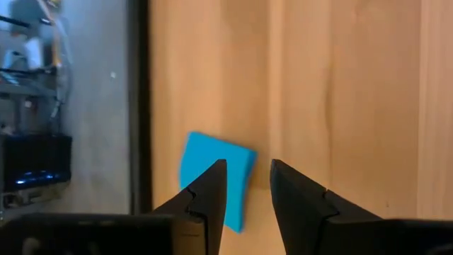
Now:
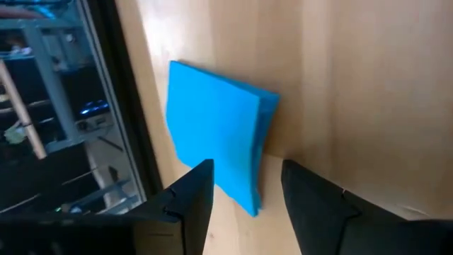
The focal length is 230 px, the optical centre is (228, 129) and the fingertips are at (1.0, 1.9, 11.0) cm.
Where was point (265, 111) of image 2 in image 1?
[251, 159]
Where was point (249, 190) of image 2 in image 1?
[239, 211]
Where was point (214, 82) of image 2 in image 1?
[220, 144]
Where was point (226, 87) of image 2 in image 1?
[227, 146]
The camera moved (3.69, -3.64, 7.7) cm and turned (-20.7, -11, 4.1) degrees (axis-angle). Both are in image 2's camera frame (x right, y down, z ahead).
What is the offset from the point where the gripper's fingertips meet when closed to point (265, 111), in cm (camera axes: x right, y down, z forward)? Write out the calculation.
In image 1: (251, 159)
Lens distortion: small
Without the rotation = (251, 159) rotated by (20.7, 11, -4.1) degrees = (298, 71)
Shift in y = 71 - 111 = -40 px
Pixels from centre = 71 - 129 = -58 px
Depth = (focal length * move down - pixels from centre * move ahead) / shift = (230 * (-3.64) - (-58) * 7.7) / (-40) = (-837.2 - (-446.6)) / (-40) = -390.6 / (-40) = 9.8 cm
Right of the camera = (x - centre x) * depth / focal length = (265 - 228) * 9.8 / 230 = 1.6 cm
Down from the camera = (y - centre y) * depth / focal length = (111 - 129) * 9.8 / 230 = -0.8 cm
From the fingertips = (right, down, depth) - fingertips = (1.6, -0.8, 9.8) - (1.0, 1.9, 11.0) = (0.6, -2.7, -1.2) cm
If I closed now, would that point be between the fingertips? no
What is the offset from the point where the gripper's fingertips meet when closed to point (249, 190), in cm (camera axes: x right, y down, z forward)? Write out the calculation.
In image 1: (239, 211)
Lens distortion: small
Without the rotation = (239, 211) rotated by (20.7, 11, -4.1) degrees = (285, 123)
Shift in y = 123 - 190 = -67 px
Pixels from centre = 123 - 129 = -6 px
Depth = (focal length * move down - pixels from centre * move ahead) / shift = (230 * (-3.64) - (-6) * 7.7) / (-67) = (-837.2 - (-46.2)) / (-67) = -791 / (-67) = 11.8 cm
Right of the camera = (x - centre x) * depth / focal length = (249 - 228) * 11.8 / 230 = 1.1 cm
Down from the camera = (y - centre y) * depth / focal length = (190 - 129) * 11.8 / 230 = 3.1 cm
From the fingertips = (right, down, depth) - fingertips = (1.1, 3.1, 11.8) - (1.0, 1.9, 11.0) = (0.1, 1.2, 0.8) cm
If I closed now, would that point be between the fingertips? maybe
